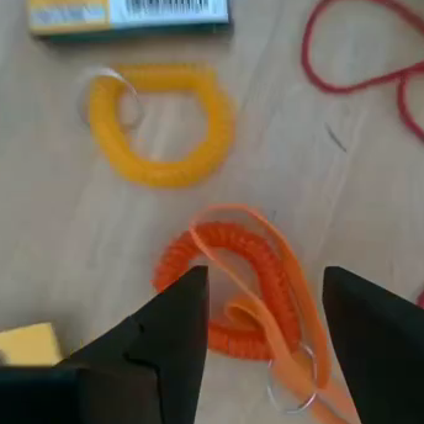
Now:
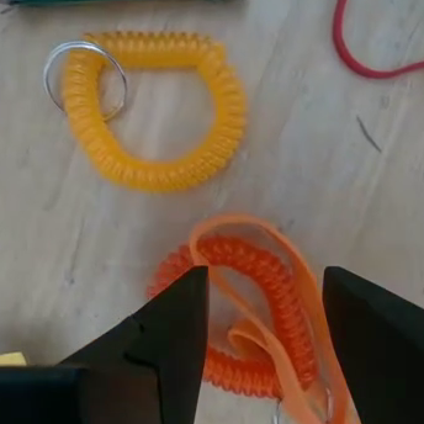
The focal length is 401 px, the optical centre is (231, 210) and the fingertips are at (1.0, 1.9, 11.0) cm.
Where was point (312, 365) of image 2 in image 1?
[297, 330]
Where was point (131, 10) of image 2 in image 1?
[143, 45]
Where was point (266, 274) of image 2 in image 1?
[256, 254]
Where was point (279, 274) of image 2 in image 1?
[267, 254]
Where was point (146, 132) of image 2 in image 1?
[154, 141]
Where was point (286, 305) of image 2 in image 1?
[274, 280]
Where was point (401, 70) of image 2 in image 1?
[358, 86]
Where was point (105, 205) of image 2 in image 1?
[121, 199]
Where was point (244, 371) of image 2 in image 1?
[240, 339]
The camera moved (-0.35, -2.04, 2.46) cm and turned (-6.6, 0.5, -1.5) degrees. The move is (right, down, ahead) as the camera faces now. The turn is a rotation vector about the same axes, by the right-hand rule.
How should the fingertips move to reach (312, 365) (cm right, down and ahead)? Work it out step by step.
Match in image 1: (297, 330)
Lens distortion: small
With the camera's turn undone = (297, 330) rotated by (6.6, -0.5, 1.5) degrees = (289, 283)
Shift in y = 283 − 365 = -82 px
Pixels from centre = 283 − 210 = 73 px
Depth = (focal length × move down − pixels from centre × move ahead) / shift = (401 × (-2.04) − 73 × 2.46) / (-82) = (-818.04 − 179.58) / (-82) = -997.62 / (-82) = 12.2 cm
Right of the camera = (x − centre x) × depth / focal length = (312 − 231) × 12.2 / 401 = 2.5 cm
Down from the camera = (y − centre y) × depth / focal length = (365 − 210) × 12.2 / 401 = 4.7 cm
Offset = (right, down, depth) − fingertips = (2.5, 4.7, 12.2) − (1.0, 1.9, 11.0) = (1.5, 2.8, 1.2) cm
If I closed now, would that point be between the fingertips? no
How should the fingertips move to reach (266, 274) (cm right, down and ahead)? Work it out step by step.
Match in image 1: (256, 254)
Lens distortion: small
With the camera's turn undone = (256, 254) rotated by (6.6, -0.5, 1.5) degrees = (252, 208)
Shift in y = 208 − 274 = -66 px
Pixels from centre = 208 − 210 = -2 px
Depth = (focal length × move down − pixels from centre × move ahead) / shift = (401 × (-2.04) − (-2) × 2.46) / (-66) = (-818.04 − (-4.92)) / (-66) = -813.12 / (-66) = 12.3 cm
Right of the camera = (x − centre x) × depth / focal length = (266 − 231) × 12.3 / 401 = 1.1 cm
Down from the camera = (y − centre y) × depth / focal length = (274 − 210) × 12.3 / 401 = 2.0 cm
Offset = (right, down, depth) − fingertips = (1.1, 2.0, 12.3) − (1.0, 1.9, 11.0) = (0.1, 0.1, 1.3) cm
If I closed now, would that point be between the fingertips? maybe
